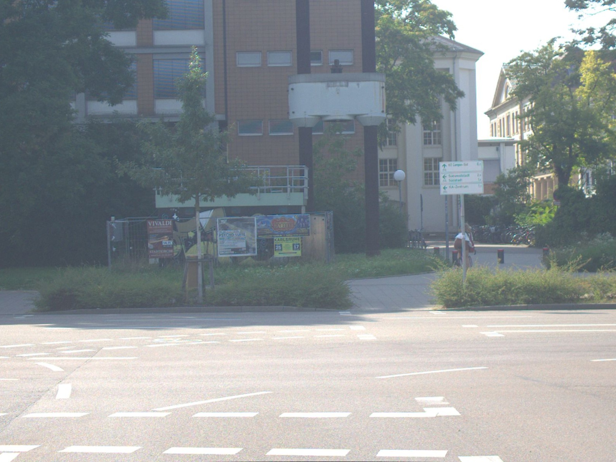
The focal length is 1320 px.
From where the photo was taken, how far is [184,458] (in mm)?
8560

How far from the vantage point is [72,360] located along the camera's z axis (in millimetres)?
17428

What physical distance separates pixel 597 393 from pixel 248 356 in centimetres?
673

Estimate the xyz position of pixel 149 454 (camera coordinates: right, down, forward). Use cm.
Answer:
(-106, 147, 878)

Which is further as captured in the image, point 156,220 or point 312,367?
point 156,220

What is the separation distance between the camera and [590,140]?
218ft

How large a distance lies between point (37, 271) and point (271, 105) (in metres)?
25.1

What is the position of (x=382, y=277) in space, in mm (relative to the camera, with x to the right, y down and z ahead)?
(2262, 1384, 39939)

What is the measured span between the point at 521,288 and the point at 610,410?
19926 millimetres

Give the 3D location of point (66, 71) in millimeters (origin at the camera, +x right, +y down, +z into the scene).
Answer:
(-8105, -5325, 44317)

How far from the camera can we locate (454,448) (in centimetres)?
883

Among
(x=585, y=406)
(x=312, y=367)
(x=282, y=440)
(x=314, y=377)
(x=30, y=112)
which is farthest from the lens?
(x=30, y=112)

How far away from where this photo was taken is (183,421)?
34.6 feet

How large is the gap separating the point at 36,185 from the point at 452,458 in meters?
36.2

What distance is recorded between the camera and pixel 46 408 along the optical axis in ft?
38.2

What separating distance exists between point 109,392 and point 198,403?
1753mm

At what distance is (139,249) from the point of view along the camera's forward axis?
50.7m

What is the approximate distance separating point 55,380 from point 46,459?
5853 mm

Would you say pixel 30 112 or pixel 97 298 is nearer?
pixel 97 298

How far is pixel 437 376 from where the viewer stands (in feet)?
44.4

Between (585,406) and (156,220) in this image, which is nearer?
(585,406)

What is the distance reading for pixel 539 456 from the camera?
8.48 meters

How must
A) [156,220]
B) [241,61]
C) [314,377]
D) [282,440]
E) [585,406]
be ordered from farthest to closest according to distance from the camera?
1. [241,61]
2. [156,220]
3. [314,377]
4. [585,406]
5. [282,440]
